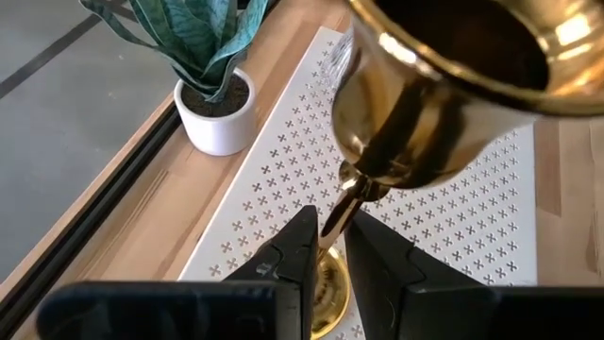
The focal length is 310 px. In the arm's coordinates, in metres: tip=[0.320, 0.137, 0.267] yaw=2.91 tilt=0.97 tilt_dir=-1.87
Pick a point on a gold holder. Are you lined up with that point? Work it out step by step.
Gold holder: at (332, 288)
Going straight down, the gripper lands at: (332, 226)
Offset right in the image ~ 0.017 m
Offset up in the image ~ 0.003 m
Image right, in the arm's axes = (cos(yaw), sin(yaw)) = (cos(2.91), sin(2.91)) = (-0.973, 0.230)
Image up, in the arm's axes = (-sin(yaw), cos(yaw)) = (-0.230, -0.973)
Move = offset right * image right + offset up * image up = 0.017 * (-0.973, 0.230) + 0.003 * (-0.230, -0.973) = (-0.017, 0.001) m
Target = tip + move = (0.320, 0.137) + (-0.017, 0.001) = (0.303, 0.138) m
Distance to move = sqrt((-0.017)**2 + 0.001**2) = 0.017 m
Lined up (within 0.02 m)? 0.017 < 0.02, so yes
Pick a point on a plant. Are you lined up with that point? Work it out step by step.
Plant: at (198, 31)
Going straight down, the gripper lands at: (332, 226)
Offset right in the image ~ -0.103 m
Offset up in the image ~ 0.218 m
Image right, in the arm's axes = (cos(yaw), sin(yaw)) = (cos(2.91), sin(2.91)) = (-0.973, 0.230)
Image up, in the arm's axes = (-sin(yaw), cos(yaw)) = (-0.230, -0.973)
Move = offset right * image right + offset up * image up = -0.103 * (-0.973, 0.230) + 0.218 * (-0.230, -0.973) = (0.050, -0.236) m
Target = tip + move = (0.320, 0.137) + (0.050, -0.236) = (0.370, -0.099) m
Distance to move = sqrt(0.050**2 + (-0.236)**2) = 0.241 m
Lined up (within 0.02 m)? 0.241 >= 0.02, so no
